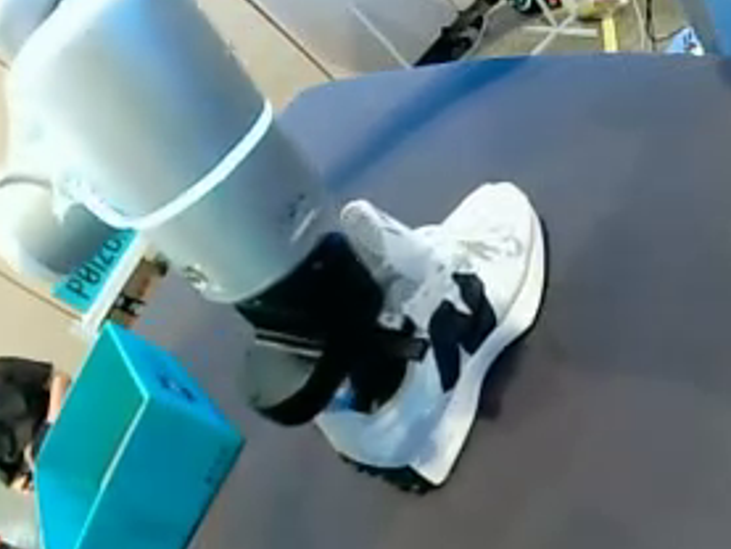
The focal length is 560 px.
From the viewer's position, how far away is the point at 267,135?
27.8 centimetres

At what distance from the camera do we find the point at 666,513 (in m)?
0.298

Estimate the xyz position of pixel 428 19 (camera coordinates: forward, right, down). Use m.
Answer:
(2.646, 0.278, -1.323)

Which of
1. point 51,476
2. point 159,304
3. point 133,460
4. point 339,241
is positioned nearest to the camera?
point 339,241

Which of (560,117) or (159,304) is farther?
(159,304)

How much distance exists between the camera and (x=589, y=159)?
535 millimetres

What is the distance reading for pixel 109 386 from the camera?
88.1 centimetres

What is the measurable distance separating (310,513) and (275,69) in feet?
7.159

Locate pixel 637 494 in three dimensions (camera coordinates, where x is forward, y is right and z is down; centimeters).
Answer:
(31.9, 18.2, 14.2)

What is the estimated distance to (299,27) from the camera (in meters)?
2.321

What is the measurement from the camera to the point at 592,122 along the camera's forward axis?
0.565m

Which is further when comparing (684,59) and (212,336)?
(212,336)

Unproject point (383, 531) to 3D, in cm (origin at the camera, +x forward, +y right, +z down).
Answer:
(44.2, 1.3, 21.9)

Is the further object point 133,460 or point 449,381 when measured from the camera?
point 133,460

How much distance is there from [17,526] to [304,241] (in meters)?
4.432

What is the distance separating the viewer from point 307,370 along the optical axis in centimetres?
33.8

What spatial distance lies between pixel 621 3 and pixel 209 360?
226.0 centimetres

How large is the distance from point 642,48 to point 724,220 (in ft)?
5.983

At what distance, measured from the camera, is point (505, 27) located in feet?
8.513

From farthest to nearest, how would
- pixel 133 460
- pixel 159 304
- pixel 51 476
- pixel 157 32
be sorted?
pixel 159 304 → pixel 51 476 → pixel 133 460 → pixel 157 32

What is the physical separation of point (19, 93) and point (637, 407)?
43.1cm

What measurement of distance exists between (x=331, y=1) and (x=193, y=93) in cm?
241.2

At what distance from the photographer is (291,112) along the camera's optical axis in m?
1.249
